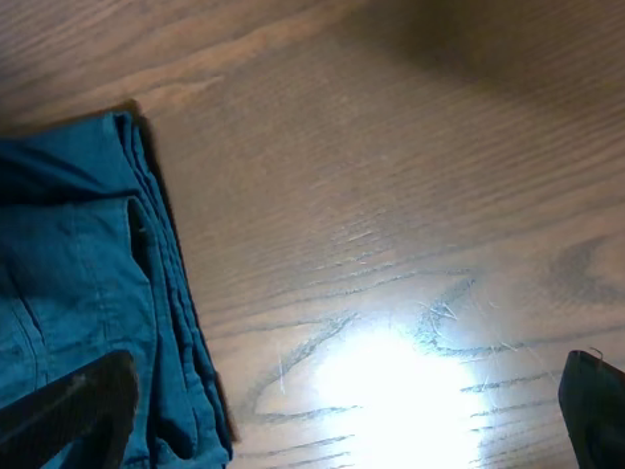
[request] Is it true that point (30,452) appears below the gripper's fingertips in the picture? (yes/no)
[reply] Yes.
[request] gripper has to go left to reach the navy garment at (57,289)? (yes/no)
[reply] yes
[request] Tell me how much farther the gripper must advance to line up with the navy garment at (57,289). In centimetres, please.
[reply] The navy garment at (57,289) is 20 cm ahead.
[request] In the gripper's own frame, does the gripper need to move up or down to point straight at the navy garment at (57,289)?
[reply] Move down.
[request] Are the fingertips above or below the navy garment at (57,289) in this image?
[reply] In the image, the fingertips are below the navy garment at (57,289).
